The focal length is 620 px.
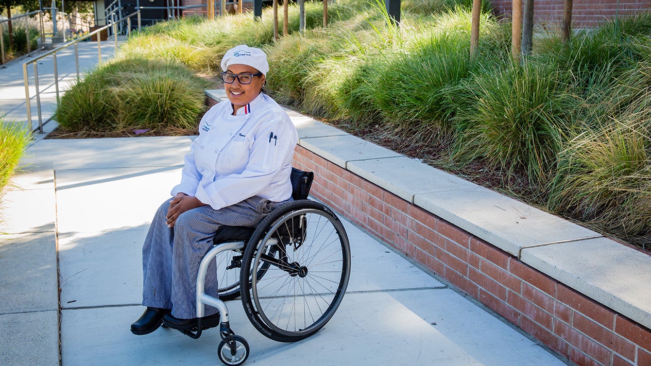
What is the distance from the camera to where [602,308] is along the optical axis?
277 cm

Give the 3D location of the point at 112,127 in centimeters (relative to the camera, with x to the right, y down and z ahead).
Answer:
(-290, -75, 846)

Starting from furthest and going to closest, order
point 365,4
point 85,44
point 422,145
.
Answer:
point 85,44 > point 365,4 > point 422,145

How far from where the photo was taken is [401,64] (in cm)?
618

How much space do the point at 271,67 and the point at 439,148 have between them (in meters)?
4.36

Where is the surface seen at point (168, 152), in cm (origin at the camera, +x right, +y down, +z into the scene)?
(-188, -37, 743)

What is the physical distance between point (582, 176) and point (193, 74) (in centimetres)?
805

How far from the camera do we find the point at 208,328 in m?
3.15

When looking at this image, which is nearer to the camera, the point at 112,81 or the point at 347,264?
the point at 347,264

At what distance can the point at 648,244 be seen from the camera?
11.4 ft

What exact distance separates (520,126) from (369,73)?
240 centimetres

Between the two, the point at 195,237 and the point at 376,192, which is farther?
the point at 376,192

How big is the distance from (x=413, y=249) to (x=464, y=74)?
209 centimetres

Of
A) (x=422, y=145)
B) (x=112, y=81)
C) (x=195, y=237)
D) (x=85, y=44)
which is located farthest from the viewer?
(x=85, y=44)

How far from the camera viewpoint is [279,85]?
29.9 ft

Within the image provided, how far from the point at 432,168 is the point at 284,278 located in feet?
5.27

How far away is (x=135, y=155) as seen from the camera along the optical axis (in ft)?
23.8

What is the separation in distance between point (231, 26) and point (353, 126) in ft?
27.7

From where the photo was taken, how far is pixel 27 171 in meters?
6.00

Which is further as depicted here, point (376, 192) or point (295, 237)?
point (376, 192)

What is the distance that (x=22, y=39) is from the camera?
65.1ft

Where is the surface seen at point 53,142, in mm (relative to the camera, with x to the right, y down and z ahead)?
(-3385, -501, 7750)

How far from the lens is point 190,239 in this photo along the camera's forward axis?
295 centimetres
